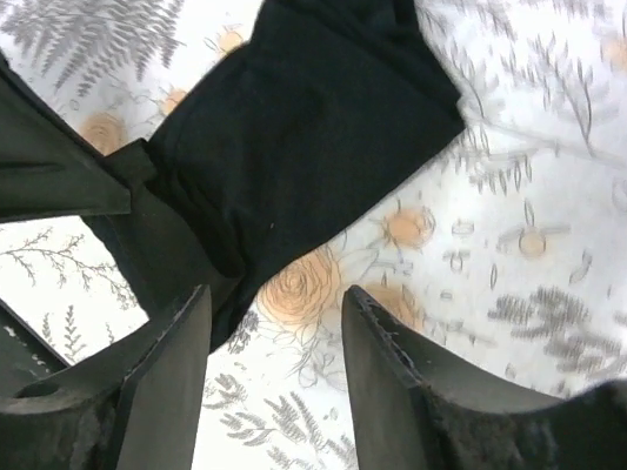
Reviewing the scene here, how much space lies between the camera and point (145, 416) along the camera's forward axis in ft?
0.258

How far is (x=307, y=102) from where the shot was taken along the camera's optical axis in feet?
0.739

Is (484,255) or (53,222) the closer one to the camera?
(484,255)

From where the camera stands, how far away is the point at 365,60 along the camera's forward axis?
21.7cm

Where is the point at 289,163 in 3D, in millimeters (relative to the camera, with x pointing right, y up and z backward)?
(-11, 32, -226)

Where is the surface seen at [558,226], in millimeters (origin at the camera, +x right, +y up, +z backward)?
(90, 3, -195)

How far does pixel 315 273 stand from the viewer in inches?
8.95

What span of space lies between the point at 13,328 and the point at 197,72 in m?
0.189

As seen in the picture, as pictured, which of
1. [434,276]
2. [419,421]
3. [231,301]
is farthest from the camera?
[231,301]

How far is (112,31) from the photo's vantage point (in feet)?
0.955

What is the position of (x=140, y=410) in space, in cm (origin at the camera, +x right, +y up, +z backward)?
(-2.6, -2.7, -7.6)

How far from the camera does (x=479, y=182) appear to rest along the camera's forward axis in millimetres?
207

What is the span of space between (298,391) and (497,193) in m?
0.118

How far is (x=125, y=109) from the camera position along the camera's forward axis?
28.0cm

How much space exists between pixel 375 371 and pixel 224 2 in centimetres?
23.0

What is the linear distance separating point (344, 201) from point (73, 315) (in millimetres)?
170

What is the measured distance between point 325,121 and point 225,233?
0.067 metres

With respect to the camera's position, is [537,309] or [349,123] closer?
[537,309]

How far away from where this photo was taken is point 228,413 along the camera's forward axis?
235 mm

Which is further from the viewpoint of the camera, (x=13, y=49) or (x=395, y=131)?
(x=13, y=49)

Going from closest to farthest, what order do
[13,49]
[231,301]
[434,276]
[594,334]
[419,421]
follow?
[419,421], [594,334], [434,276], [231,301], [13,49]

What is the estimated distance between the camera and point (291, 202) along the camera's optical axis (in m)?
0.226
